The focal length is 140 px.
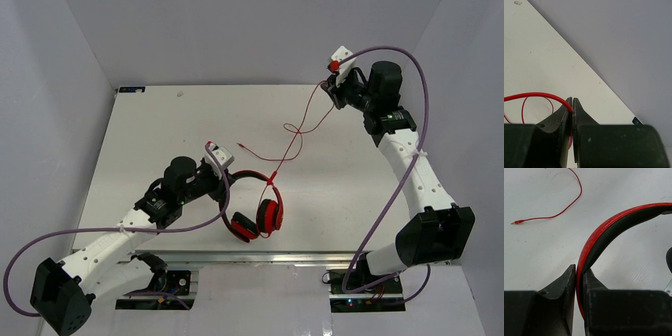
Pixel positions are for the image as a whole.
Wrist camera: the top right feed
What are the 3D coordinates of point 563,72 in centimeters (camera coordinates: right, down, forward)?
(-9.6, -4.5, 53.7)

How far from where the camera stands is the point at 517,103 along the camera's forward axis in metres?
0.418

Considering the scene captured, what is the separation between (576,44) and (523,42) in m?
0.217

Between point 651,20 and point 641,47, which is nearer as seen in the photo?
point 651,20

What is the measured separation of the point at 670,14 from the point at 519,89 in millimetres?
477

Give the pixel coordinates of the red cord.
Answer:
(533, 93)

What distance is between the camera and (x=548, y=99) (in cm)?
46.6

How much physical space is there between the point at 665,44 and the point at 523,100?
45.3 centimetres

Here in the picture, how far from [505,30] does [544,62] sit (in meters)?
0.194

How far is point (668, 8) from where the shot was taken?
0.345 m

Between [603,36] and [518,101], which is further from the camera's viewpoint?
[603,36]

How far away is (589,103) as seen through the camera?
20.81 inches

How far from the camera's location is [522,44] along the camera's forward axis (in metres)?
0.512

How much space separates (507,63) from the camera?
1.499 feet

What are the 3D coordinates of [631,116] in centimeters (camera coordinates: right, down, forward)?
(18.2, 13.9, 58.6)

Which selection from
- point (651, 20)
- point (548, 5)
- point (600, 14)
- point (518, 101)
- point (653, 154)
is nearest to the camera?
point (653, 154)

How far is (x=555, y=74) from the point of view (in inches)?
20.42

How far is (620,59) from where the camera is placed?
50.2 cm
